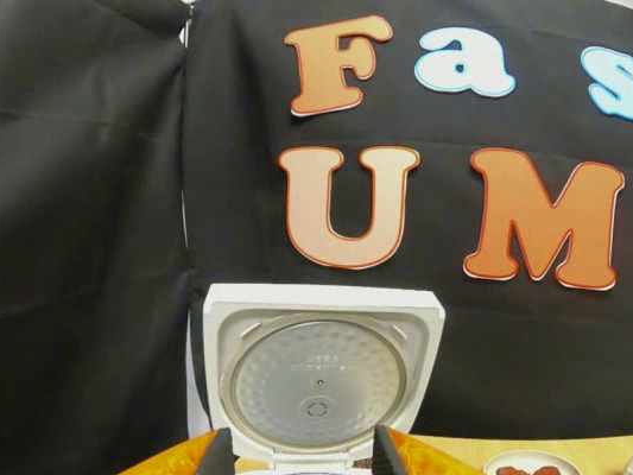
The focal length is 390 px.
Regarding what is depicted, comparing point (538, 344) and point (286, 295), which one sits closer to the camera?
point (286, 295)

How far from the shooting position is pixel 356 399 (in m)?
0.371

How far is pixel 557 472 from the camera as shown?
0.464 metres

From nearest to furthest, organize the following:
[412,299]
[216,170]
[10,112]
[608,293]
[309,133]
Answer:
[412,299]
[10,112]
[608,293]
[309,133]
[216,170]

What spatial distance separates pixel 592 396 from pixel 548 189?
0.564 meters

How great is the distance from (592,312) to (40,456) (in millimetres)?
1221

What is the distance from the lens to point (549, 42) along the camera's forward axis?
725 millimetres

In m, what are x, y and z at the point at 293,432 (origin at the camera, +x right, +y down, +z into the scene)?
(-0.025, 0.258, 0.388)

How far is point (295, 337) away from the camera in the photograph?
1.164 ft

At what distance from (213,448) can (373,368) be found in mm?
265

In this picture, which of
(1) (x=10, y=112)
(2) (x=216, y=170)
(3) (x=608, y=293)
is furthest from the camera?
(2) (x=216, y=170)

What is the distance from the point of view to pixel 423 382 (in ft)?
1.139

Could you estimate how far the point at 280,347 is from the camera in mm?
357

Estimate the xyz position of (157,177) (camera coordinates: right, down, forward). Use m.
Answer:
(-0.421, -0.191, 0.944)

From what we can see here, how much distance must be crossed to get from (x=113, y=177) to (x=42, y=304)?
0.368 m

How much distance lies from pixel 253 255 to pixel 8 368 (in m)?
0.677

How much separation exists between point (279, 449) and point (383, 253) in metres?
0.562

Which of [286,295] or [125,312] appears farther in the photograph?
[125,312]

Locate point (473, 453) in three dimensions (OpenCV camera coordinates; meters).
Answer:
(0.336, 0.494, 0.620)

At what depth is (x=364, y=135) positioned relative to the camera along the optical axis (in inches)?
34.52

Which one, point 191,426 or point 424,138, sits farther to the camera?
point 191,426

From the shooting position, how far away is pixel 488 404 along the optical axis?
0.751m

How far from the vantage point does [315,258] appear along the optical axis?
0.920 m
